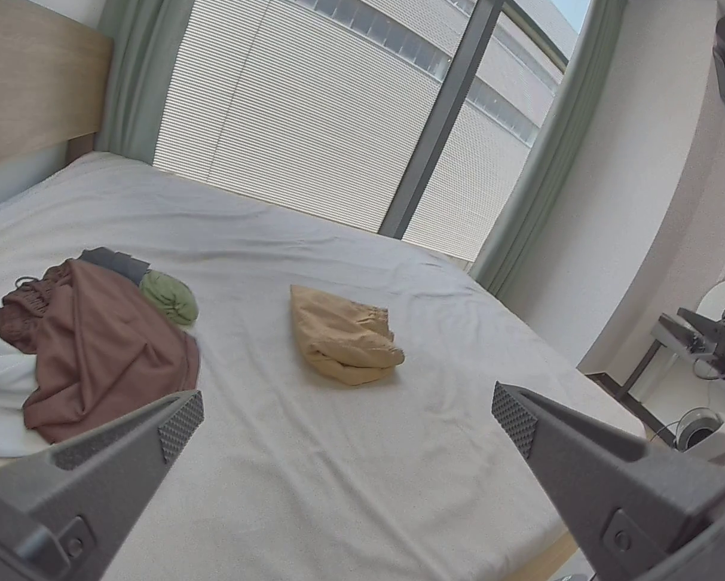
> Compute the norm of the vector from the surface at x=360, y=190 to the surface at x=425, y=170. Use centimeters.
38.6 cm
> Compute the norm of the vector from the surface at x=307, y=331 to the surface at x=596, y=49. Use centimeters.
268.2 cm
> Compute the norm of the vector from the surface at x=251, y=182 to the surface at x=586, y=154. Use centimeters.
228.3 cm
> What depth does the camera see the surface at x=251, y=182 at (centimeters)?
140.7 cm
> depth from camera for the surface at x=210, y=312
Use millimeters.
576 mm
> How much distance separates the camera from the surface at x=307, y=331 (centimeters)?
58.9 cm
